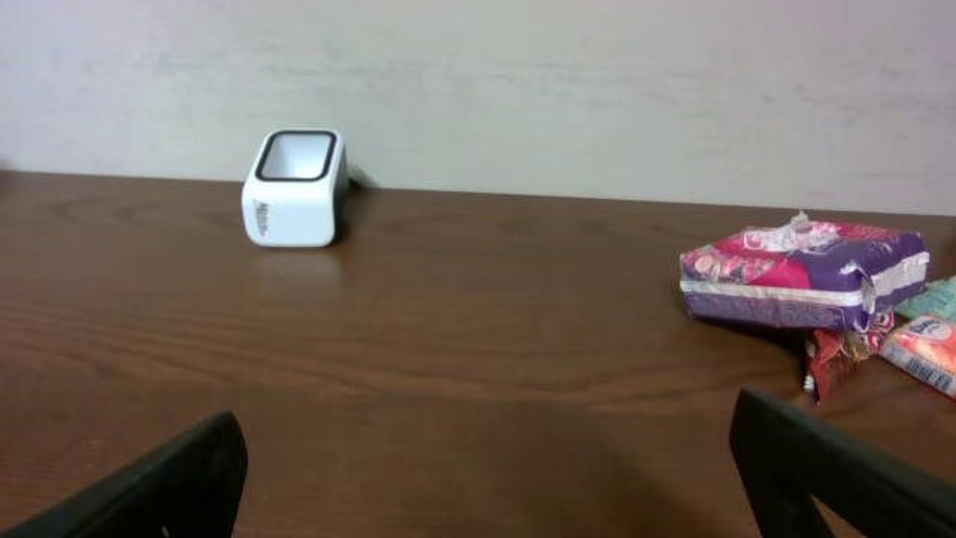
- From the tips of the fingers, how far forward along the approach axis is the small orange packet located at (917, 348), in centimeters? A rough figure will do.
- 21cm
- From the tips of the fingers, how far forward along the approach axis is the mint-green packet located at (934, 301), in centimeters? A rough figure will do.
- 25cm
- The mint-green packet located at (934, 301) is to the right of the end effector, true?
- Yes
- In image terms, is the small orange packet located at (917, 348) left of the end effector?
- No
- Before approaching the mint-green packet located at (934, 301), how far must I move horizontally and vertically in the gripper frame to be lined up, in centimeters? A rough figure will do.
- Right 35cm, down 10cm
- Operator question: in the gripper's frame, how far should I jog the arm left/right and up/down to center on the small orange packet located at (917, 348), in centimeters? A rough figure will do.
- Right 30cm, down 12cm
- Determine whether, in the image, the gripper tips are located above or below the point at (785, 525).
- Above
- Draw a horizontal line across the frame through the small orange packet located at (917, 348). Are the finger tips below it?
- Yes
